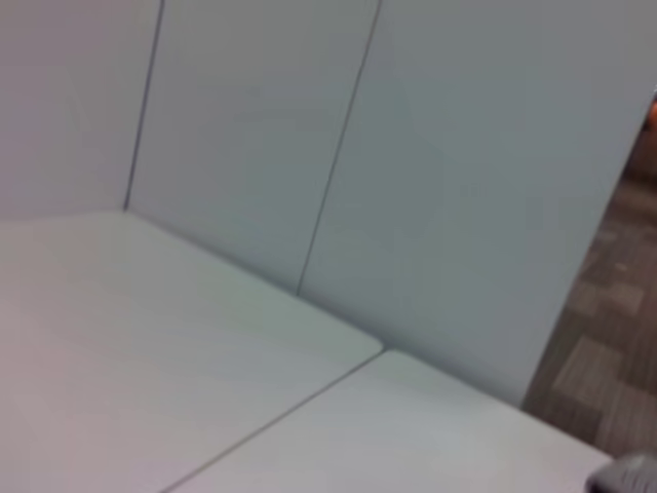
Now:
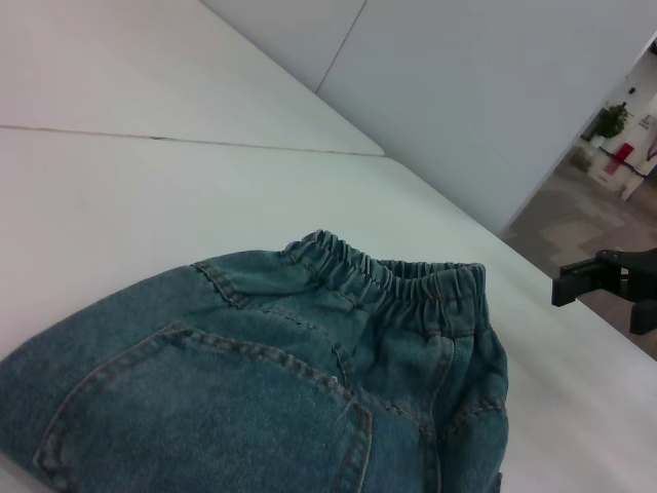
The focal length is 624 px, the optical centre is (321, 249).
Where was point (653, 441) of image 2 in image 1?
out of view
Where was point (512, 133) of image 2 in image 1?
[504, 300]
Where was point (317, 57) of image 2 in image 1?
[291, 259]
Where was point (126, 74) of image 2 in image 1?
[116, 406]
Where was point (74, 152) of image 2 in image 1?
out of view
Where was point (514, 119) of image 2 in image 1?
[502, 288]
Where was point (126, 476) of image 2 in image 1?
out of view
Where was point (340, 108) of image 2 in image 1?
[326, 303]
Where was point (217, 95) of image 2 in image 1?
[208, 371]
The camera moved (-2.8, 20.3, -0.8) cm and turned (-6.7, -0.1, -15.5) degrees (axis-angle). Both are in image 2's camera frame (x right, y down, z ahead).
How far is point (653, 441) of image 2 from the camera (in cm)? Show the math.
Same point in image 1: out of view, so can't triangulate
Estimated depth ≈ 57.6 cm
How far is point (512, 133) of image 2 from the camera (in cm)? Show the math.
Same point in image 1: (504, 300)
Lens distortion: small
Without the rotation = (504, 300) rotated by (6.7, 0.1, 15.5) degrees = (493, 275)
Disparity in y = 275 - 133 = 142 px
Pixels from centre = 275 - 249 = 26 px
Depth = (focal length · move down - pixels from centre · move ahead) / disparity = (624 · 20.3 - 26 · (-0.8)) / 142 = (12667.2 - (-20.8)) / 142 = 12688 / 142 = 89.4 cm
